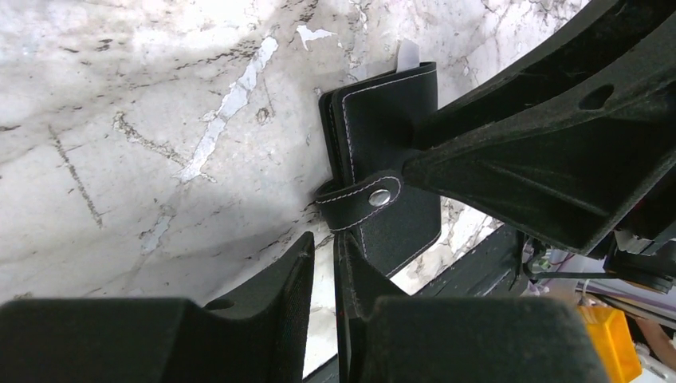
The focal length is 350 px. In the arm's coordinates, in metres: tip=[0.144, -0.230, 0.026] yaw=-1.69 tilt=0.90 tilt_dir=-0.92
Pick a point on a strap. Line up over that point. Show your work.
Strap: pixel (351, 203)
Spot straight below the gripper: (297, 226)
Error right in the picture ~ 0.010 m
Error up in the picture ~ 0.015 m
Picture right, in the arm's axes = (cos(yaw), sin(yaw)) = (cos(-1.69), sin(-1.69)) = (-0.119, -0.993)
Picture up, in the arm's axes = (-sin(yaw), cos(yaw)) = (0.993, -0.119)
Move = error right * picture right + error up * picture up = 0.010 * (-0.119, -0.993) + 0.015 * (0.993, -0.119) = (0.014, -0.012) m
Goal = tip + move = (0.144, -0.230) + (0.014, -0.012) = (0.158, -0.242) m
Distance to move = sqrt(0.014**2 + (-0.012)**2) = 0.018 m
Already lined up (within 0.02 m)? 0.018 < 0.02, so yes
